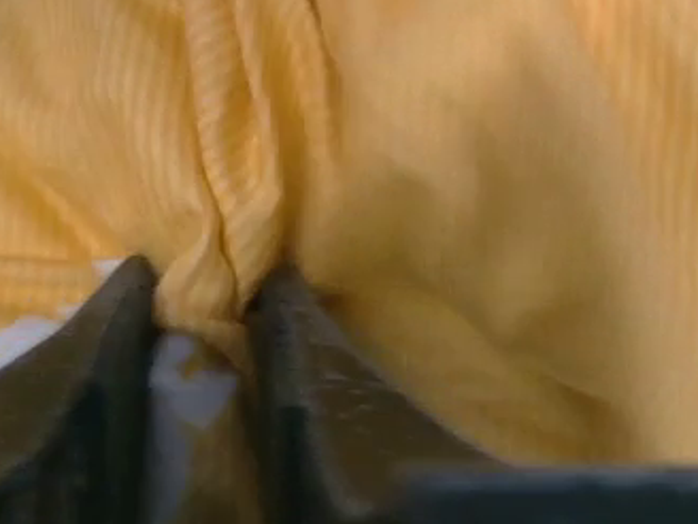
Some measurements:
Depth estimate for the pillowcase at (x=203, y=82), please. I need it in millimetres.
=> 150
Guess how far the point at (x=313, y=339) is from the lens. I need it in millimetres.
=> 113
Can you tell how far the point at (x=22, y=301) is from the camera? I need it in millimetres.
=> 161
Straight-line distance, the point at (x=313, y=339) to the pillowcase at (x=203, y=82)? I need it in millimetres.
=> 58
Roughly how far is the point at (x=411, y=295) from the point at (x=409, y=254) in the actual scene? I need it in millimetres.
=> 7
